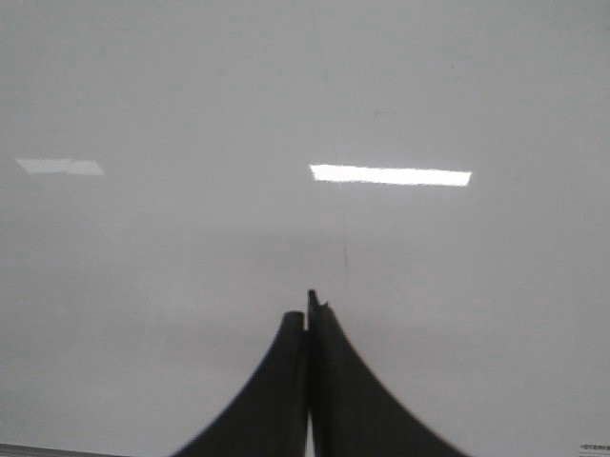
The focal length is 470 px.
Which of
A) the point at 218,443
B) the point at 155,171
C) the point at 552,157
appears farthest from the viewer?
the point at 155,171

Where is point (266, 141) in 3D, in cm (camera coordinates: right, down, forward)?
(-2.4, -5.1, 31.7)

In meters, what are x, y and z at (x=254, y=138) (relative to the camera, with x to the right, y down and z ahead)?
(-0.033, -0.054, 0.318)

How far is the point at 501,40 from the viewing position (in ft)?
0.985

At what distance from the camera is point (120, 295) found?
1.086ft

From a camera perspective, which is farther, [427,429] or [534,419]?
[534,419]

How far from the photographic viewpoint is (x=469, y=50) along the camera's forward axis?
0.991 ft

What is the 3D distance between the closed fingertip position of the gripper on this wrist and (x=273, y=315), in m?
0.208

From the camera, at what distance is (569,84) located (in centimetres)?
29.7

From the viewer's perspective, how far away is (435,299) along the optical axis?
30.9 cm

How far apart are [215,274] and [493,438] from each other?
213mm

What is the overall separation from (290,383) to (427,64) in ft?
0.890

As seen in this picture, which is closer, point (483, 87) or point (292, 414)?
point (292, 414)

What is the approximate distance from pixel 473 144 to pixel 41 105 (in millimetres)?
297

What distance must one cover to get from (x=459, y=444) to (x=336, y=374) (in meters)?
0.280

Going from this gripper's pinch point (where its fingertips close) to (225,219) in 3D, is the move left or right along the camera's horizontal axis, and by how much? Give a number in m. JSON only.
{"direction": "left", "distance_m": 0.055}

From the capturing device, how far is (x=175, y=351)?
329 mm

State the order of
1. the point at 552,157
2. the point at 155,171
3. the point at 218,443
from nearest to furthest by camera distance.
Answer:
the point at 218,443 < the point at 552,157 < the point at 155,171

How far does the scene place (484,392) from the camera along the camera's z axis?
0.310 meters

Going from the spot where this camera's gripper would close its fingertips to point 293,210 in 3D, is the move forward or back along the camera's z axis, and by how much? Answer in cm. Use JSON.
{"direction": "forward", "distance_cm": 20.0}

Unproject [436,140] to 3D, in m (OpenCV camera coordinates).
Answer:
(0.087, -0.050, 0.305)

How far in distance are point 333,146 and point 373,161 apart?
28mm

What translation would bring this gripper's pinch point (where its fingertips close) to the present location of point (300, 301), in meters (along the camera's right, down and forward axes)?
(-0.004, 0.025, 0.202)

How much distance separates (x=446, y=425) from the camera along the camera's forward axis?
31.3 cm

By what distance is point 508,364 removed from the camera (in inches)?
12.08

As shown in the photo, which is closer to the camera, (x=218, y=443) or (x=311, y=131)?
(x=218, y=443)

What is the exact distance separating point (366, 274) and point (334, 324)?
213mm
